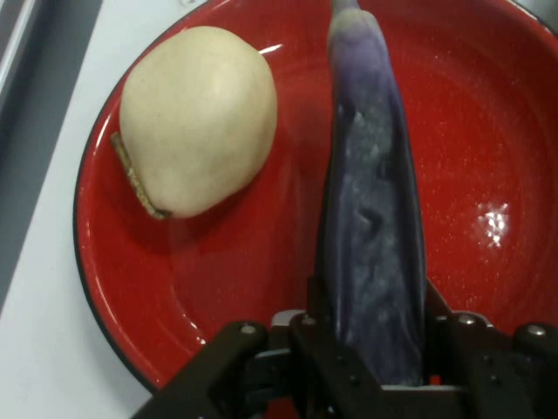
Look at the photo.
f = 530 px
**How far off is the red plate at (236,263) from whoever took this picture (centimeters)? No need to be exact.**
~26 cm

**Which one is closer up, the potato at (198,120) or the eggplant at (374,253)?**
the eggplant

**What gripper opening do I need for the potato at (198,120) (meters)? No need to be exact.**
~0.08 m

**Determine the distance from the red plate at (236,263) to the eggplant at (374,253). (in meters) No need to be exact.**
~0.11 m

